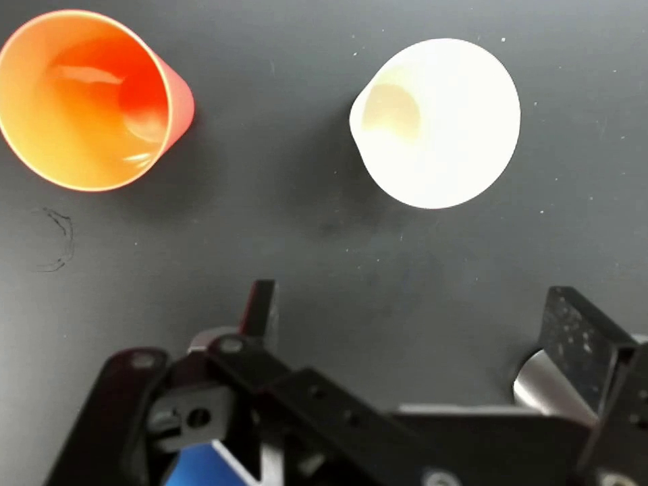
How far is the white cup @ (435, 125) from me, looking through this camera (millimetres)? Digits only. 399
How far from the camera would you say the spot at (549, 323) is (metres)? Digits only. 0.159
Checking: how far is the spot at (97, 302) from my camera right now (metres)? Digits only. 0.437
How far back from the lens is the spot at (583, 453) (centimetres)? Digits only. 7.6
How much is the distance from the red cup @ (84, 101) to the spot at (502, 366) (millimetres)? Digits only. 431
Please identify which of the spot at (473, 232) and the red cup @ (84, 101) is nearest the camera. red cup @ (84, 101)
